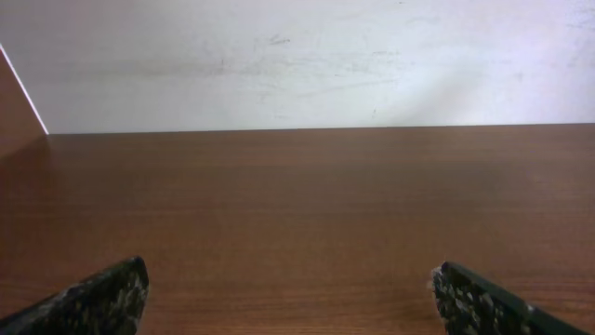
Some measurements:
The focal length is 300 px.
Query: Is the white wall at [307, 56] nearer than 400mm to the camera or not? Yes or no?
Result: no
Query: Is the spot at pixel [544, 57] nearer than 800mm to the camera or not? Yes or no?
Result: yes
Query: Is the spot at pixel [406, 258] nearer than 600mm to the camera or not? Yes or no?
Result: yes
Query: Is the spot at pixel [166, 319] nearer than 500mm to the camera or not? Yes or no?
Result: yes
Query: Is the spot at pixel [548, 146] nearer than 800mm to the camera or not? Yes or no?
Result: yes
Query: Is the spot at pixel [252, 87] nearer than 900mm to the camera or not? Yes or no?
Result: yes
